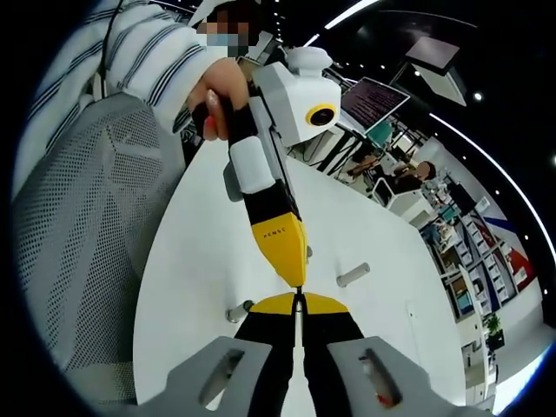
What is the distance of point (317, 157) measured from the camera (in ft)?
7.01

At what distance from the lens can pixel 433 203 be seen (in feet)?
11.20

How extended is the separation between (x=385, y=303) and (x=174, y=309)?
408 mm

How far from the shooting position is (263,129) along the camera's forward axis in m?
0.11

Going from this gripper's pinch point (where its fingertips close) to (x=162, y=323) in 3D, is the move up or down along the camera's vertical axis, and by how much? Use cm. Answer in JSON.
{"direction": "down", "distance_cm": 5.6}

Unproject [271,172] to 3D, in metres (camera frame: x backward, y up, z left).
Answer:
(-0.102, 0.023, 0.010)

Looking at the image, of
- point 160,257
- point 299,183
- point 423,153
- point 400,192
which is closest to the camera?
point 160,257

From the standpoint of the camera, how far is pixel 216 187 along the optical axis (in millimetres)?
304

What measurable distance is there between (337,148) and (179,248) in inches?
31.50

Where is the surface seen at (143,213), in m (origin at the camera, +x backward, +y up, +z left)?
(-0.199, -0.002, 0.205)

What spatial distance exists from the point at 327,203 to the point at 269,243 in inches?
15.27

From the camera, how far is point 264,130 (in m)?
0.11

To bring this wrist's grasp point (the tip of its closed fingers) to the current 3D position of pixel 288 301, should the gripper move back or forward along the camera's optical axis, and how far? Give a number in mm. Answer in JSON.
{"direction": "back", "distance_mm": 26}

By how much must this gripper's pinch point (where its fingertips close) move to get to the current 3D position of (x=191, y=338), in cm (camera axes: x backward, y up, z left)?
(-1.6, -7.3, 10.9)

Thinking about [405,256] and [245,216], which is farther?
[405,256]

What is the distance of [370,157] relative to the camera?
215.5 cm

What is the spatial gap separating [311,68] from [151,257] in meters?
0.26

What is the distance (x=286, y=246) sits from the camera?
10.4 cm

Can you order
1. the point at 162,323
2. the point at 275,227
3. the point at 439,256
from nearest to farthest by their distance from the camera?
the point at 275,227 → the point at 162,323 → the point at 439,256

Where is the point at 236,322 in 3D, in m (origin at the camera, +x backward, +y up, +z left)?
(-0.182, -0.130, 0.062)

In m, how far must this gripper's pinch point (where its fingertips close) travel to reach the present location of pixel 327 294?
0.18

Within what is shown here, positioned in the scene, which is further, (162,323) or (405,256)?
(405,256)

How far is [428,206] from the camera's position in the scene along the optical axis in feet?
9.62

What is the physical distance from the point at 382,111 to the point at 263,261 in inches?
24.41

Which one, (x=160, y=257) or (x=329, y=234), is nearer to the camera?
(x=160, y=257)

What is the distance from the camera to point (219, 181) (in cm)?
31.8

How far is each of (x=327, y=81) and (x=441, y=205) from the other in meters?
4.61
